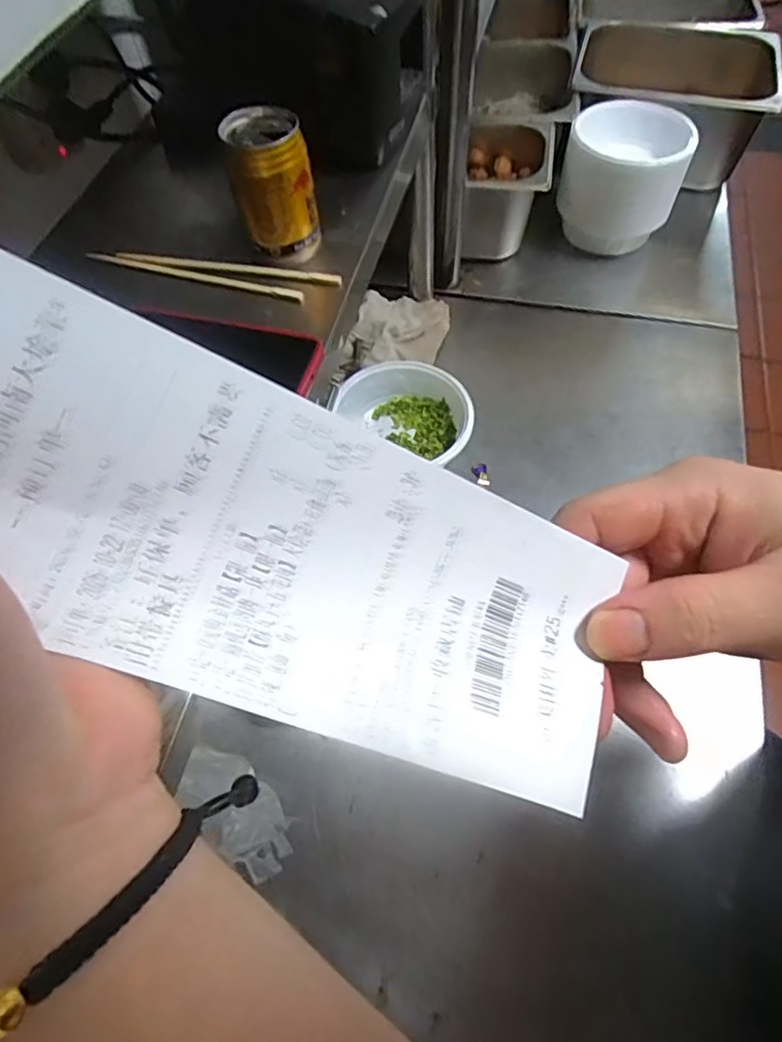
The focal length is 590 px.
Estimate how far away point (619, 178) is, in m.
0.819
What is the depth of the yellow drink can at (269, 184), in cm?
47.6
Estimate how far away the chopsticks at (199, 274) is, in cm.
49.5
